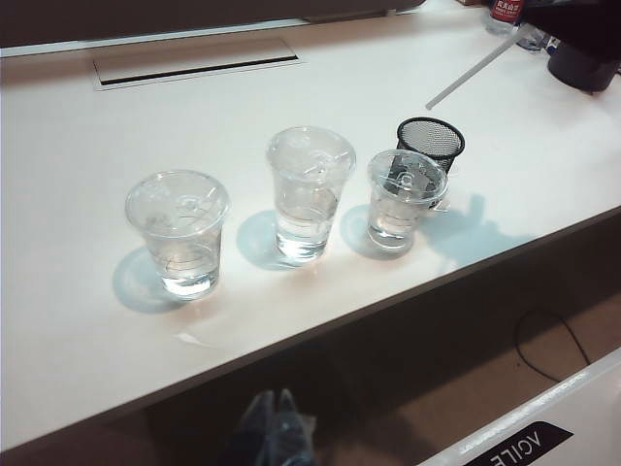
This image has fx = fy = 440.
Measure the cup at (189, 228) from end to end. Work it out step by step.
True span ≈ 13.7 cm
Endpoints: (160, 173), (217, 281)
Apparent span = √((217 - 160)² + (281 - 173)²) = 122 px
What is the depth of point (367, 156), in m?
0.714
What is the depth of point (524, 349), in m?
1.328
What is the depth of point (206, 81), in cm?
80.9
